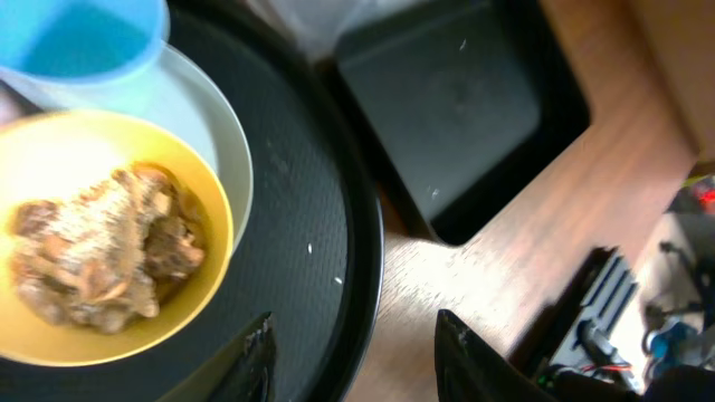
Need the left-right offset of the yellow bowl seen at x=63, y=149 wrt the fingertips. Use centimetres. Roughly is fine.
For the fingers to line up with the yellow bowl seen at x=63, y=149, the hand should shift 15 centimetres left.

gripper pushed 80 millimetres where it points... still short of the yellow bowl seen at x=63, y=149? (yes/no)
Yes.

